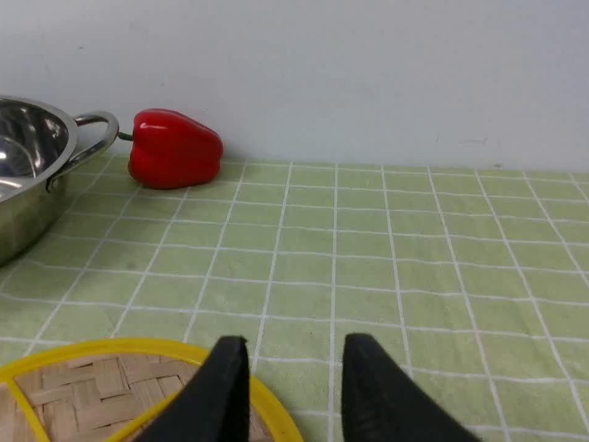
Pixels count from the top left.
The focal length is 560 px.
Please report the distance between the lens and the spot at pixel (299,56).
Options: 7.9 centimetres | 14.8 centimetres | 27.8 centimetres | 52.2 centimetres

52.2 centimetres

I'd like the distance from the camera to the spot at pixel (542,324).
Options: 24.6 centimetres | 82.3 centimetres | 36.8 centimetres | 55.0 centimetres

36.8 centimetres

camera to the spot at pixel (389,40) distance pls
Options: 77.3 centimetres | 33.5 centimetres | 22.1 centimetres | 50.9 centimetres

50.9 centimetres

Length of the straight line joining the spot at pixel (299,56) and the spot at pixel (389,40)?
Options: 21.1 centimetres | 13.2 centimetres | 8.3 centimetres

8.3 centimetres

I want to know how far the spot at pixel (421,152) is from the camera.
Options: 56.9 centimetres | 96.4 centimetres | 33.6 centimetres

56.9 centimetres

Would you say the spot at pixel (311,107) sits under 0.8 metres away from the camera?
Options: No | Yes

Yes

